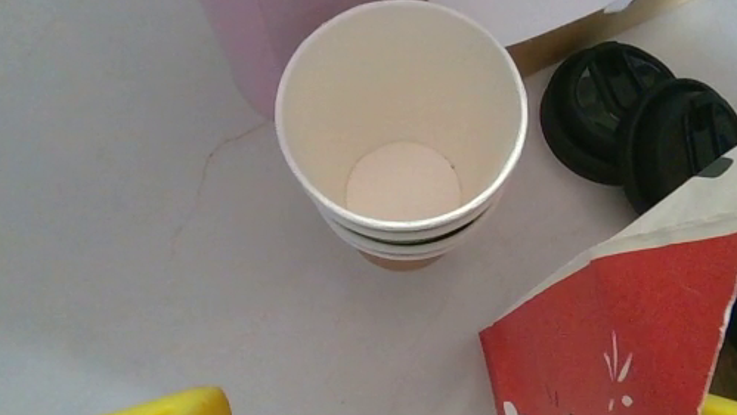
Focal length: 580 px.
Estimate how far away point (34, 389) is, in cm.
30.6
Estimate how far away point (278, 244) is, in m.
0.339
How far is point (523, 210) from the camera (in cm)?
35.3
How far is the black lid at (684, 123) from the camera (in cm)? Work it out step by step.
True size ≈ 7.1 cm
Edge pixels: (622, 169), (720, 97)
Size in the image = √((720 - 622)² + (169 - 97)²) = 122 px
Depth = focal length · true size / size in the image = 580 · 7.1 / 122 = 33.8 cm
